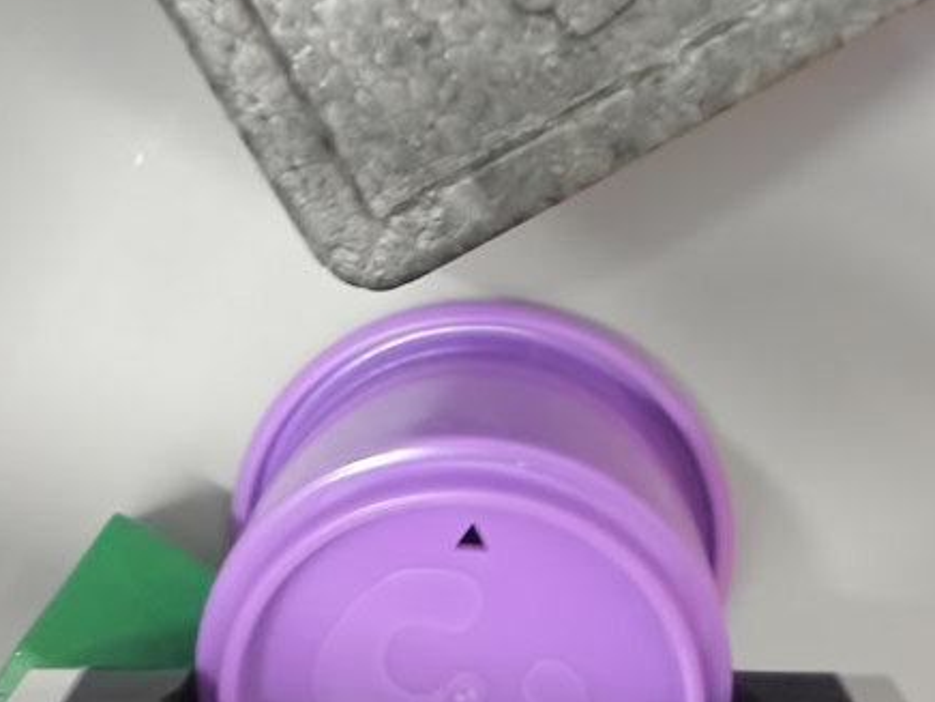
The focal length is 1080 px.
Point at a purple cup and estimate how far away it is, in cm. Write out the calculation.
Pixel: (464, 649)
Endpoints: (209, 606), (724, 614)
Size in pixels = √((724 - 209)² + (614 - 606)²) = 515 px
Actual size ≈ 4.8 cm
Distance = focal length × actual size / size in pixels = 1080 × 4.8 / 515 = 10.1 cm
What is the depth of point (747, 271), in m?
0.12
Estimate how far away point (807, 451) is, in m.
0.13
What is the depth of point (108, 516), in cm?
12.6
